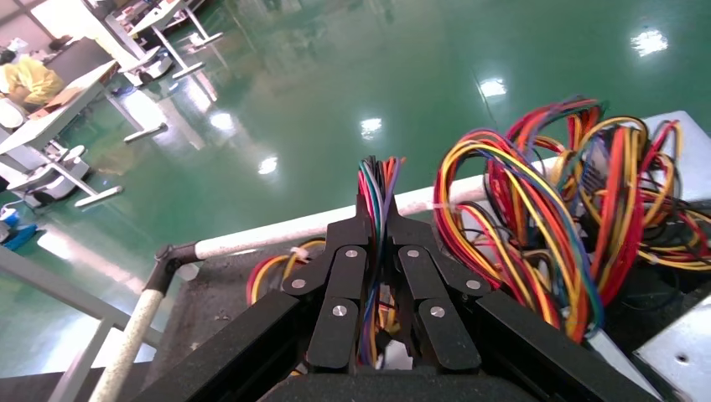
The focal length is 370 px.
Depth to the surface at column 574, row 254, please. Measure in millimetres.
Maybe 185 mm.
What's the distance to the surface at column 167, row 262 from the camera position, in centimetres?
About 54.6 cm.
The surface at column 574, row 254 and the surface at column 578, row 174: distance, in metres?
Looks like 0.079 m.
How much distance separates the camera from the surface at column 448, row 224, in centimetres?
The camera is 21.5 cm from the surface at column 448, row 224.
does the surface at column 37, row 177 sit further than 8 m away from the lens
no
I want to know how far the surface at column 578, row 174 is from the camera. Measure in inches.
The surface at column 578, row 174 sits about 9.4 in away.
